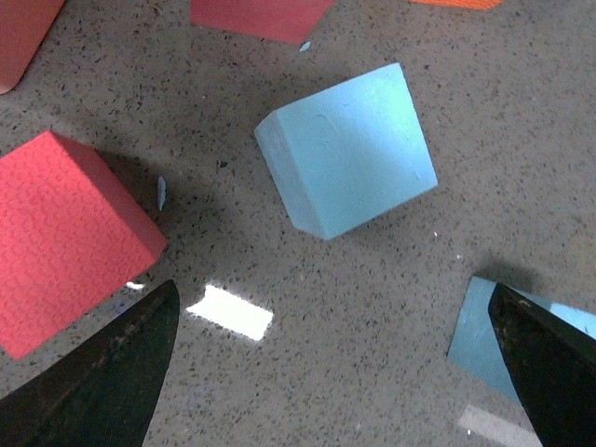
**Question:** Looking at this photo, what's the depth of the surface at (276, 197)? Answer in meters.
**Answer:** Approximately 0.206m.

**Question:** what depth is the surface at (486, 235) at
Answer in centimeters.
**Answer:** Approximately 25.5cm.

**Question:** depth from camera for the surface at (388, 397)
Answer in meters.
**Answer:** Approximately 0.241m.

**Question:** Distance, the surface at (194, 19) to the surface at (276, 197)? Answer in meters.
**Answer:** Approximately 0.098m.

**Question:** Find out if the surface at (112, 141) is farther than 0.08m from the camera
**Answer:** Yes.

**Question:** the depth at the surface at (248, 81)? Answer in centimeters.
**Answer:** Approximately 19.8cm.

